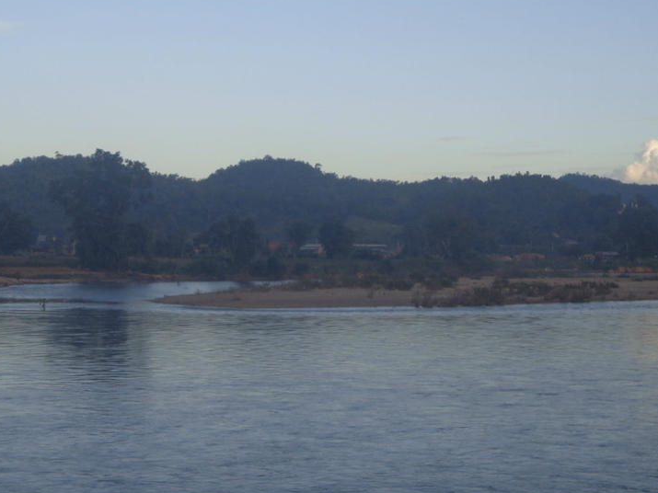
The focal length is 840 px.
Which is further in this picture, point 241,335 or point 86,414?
point 241,335

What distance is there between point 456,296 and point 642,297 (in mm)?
16297

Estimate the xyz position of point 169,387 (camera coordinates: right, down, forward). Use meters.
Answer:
(-5.49, 4.87, 29.18)

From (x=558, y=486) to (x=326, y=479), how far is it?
478cm

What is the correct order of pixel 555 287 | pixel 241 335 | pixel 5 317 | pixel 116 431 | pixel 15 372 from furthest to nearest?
pixel 555 287 > pixel 5 317 > pixel 241 335 > pixel 15 372 > pixel 116 431

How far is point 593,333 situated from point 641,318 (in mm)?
10423

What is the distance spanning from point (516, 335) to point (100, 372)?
21.7 m

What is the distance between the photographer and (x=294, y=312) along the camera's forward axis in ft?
210

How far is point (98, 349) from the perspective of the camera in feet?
134

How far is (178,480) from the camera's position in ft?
58.9

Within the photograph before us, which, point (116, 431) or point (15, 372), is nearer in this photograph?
point (116, 431)

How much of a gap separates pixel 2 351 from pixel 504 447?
2694 centimetres

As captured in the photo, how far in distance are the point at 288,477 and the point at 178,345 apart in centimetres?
2495

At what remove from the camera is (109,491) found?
17.3m

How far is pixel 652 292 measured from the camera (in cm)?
7456

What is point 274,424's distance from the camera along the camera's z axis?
23.0 meters

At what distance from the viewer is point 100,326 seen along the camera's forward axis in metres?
54.1

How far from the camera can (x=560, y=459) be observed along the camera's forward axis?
19240mm

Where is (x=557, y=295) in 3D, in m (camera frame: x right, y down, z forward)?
(19.06, 4.11, 70.25)

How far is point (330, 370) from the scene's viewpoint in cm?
3270

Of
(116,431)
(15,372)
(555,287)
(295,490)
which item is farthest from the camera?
(555,287)

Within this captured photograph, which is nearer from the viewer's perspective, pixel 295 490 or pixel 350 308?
pixel 295 490

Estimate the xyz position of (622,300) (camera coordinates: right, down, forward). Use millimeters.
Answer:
(24325, 4463, 69660)
